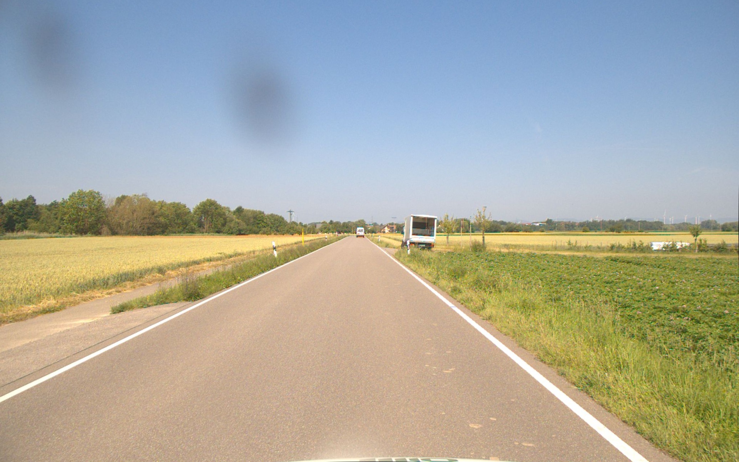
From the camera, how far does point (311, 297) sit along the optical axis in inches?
548

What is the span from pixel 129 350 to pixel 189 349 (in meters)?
0.90

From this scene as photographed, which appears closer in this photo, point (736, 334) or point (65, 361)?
point (65, 361)

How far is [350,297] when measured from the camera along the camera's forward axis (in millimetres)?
13861

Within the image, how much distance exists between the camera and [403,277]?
66.3 ft

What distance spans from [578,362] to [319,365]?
9.40 feet

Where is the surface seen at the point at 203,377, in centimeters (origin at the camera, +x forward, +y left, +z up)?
(661, 183, -153)

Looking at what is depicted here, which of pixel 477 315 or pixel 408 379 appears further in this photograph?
pixel 477 315

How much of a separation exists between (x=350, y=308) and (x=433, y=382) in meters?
5.87

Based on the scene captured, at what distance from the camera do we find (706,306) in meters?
13.0

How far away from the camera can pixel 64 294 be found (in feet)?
63.6

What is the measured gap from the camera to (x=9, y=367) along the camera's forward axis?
310 inches

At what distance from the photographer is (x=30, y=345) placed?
390 inches

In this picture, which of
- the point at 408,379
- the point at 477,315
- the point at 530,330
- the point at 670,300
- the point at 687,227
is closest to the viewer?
the point at 408,379

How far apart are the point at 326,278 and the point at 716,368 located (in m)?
14.5

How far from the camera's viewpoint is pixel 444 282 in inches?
661

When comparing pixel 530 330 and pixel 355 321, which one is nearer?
pixel 530 330

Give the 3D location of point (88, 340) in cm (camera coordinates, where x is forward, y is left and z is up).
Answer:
(936, 433, -163)

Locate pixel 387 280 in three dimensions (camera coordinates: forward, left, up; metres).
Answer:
(18.85, -0.35, -1.53)

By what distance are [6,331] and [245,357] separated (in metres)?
7.44

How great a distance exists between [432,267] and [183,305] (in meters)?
10.9

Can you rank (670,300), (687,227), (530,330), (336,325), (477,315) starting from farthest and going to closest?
(687,227) → (670,300) → (477,315) → (336,325) → (530,330)

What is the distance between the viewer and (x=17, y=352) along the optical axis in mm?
9480
